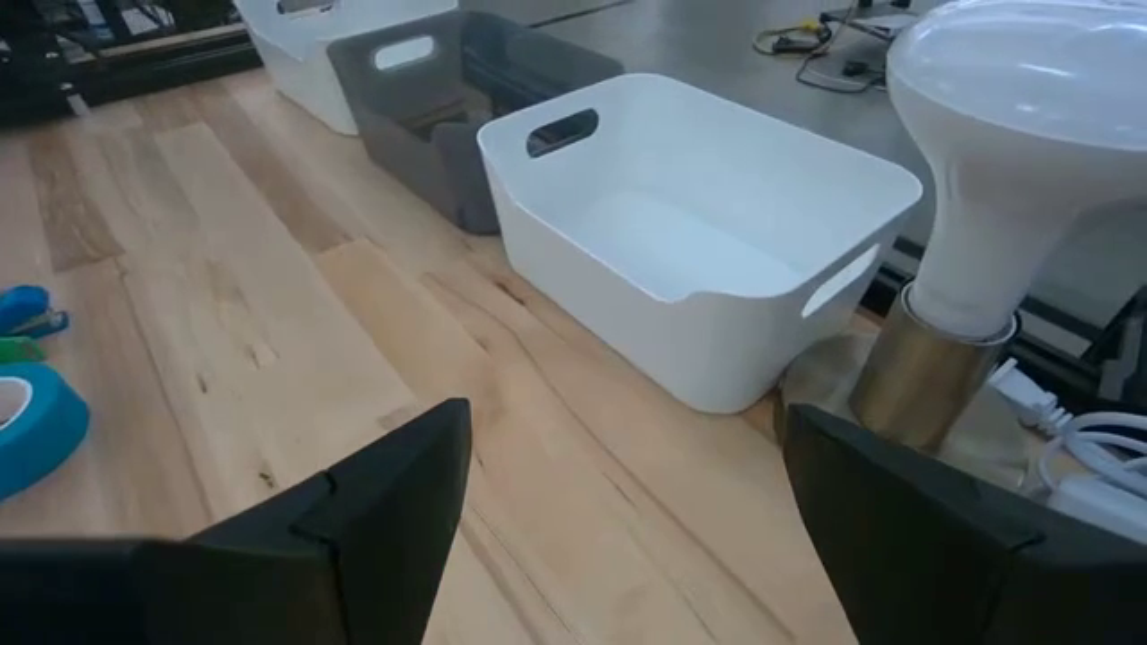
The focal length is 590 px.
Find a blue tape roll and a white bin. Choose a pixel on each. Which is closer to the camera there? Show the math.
Blue tape roll: at (42, 404), depth ≈ 25.6 cm
White bin: at (699, 226), depth ≈ 38.3 cm
Depths: 25.6 < 38.3
Closer: blue tape roll
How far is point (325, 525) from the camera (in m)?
0.062
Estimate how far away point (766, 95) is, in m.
2.663
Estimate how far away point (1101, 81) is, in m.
0.131
